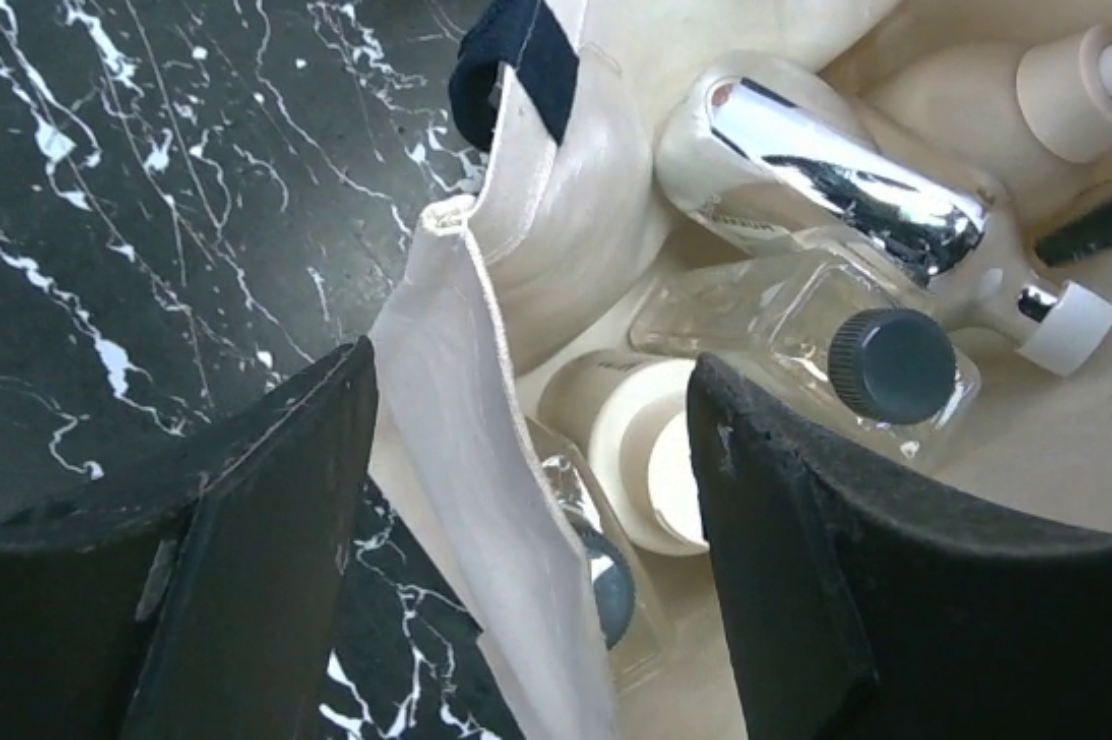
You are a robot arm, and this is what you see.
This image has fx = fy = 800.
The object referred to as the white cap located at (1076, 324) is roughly three centimetres long.
